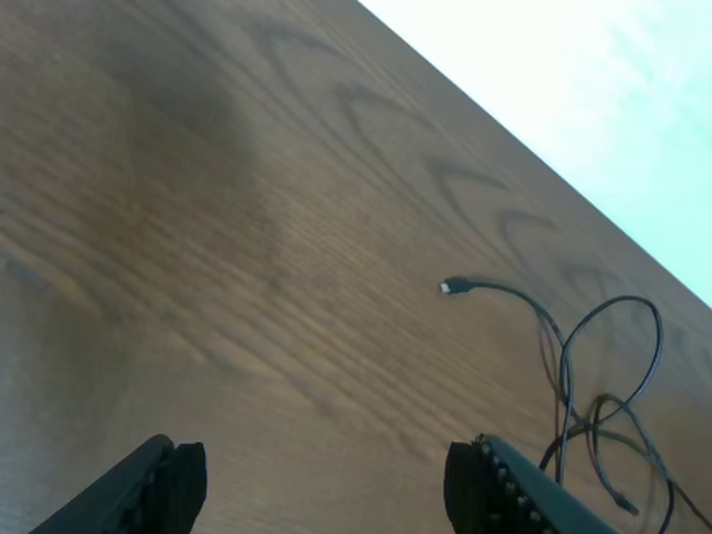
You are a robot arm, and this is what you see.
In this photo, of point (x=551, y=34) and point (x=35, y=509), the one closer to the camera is point (x=35, y=509).
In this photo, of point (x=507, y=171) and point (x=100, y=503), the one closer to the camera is point (x=100, y=503).
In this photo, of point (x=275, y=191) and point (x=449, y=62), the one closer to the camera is point (x=275, y=191).
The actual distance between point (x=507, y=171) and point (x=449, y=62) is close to 5 inches.
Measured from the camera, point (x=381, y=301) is 17 inches away.
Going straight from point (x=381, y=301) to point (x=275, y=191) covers 5 inches.
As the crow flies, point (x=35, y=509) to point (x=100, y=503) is 11 inches.
